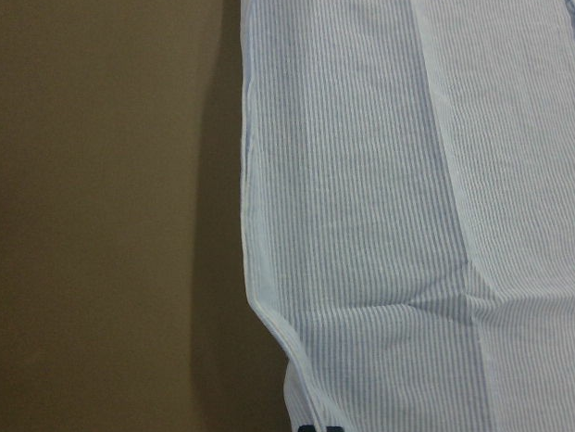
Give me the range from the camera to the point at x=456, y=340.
20.6 centimeters
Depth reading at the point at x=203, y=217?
19.7 centimeters
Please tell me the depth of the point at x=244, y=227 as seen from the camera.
19.8 centimeters
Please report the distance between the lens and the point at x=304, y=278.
19.9 centimeters
